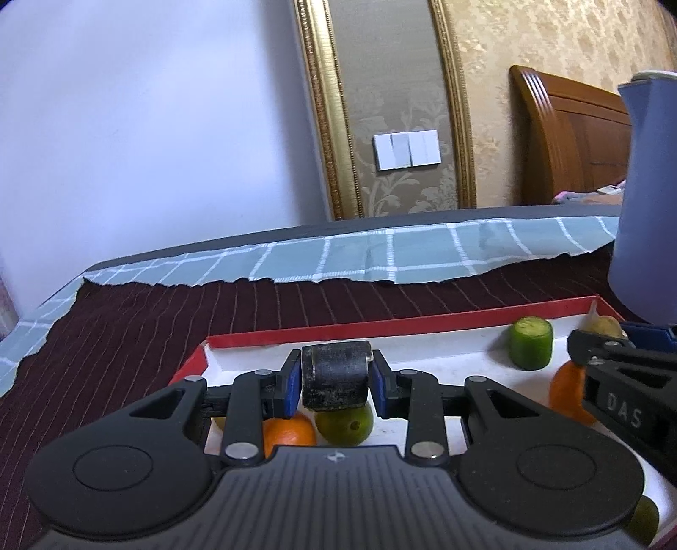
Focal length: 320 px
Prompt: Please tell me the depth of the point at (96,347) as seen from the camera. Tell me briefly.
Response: I'd estimate 11.6 in.

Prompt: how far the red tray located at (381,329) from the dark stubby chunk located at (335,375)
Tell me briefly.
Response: The distance is about 3.6 in.

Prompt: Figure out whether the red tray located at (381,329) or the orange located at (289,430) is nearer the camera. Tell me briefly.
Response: Going with the orange.

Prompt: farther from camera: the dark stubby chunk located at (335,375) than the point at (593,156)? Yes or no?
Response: No

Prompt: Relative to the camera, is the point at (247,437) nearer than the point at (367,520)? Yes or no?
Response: No

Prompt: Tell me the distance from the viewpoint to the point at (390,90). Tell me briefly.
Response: Roughly 26.3 in.

